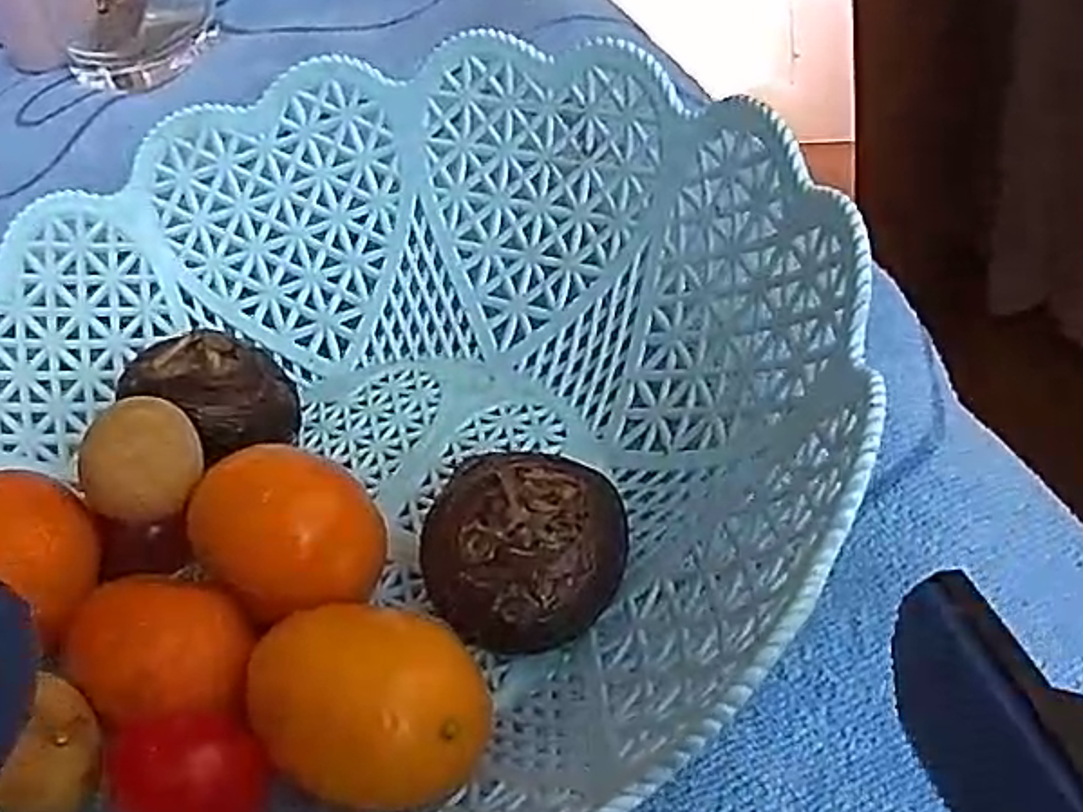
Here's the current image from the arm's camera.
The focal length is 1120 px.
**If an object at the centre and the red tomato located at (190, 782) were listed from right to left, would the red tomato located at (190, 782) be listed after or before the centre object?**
after

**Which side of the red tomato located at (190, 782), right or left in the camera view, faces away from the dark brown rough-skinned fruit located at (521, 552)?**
left

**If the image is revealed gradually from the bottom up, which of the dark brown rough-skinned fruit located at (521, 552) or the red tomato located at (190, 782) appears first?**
the red tomato

